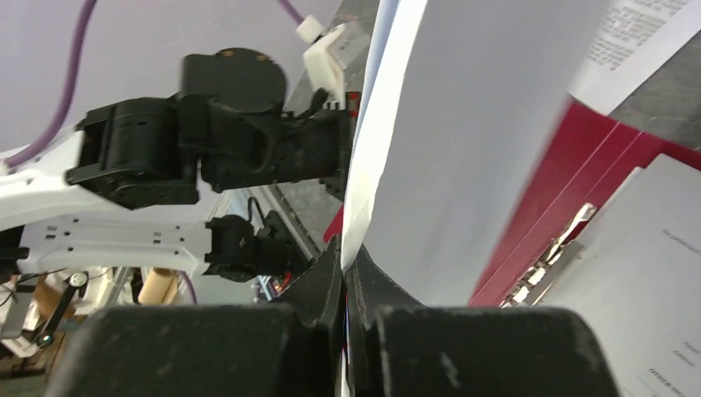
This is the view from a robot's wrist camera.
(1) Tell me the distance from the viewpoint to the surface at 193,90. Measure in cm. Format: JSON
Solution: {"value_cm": 22.2}
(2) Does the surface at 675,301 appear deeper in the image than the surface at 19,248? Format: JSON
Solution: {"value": false}
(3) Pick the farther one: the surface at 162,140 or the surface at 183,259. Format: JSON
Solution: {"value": "surface at 183,259"}
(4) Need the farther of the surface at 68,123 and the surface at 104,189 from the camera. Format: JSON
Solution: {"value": "surface at 68,123"}
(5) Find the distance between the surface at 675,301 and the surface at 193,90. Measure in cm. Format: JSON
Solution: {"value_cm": 36.8}
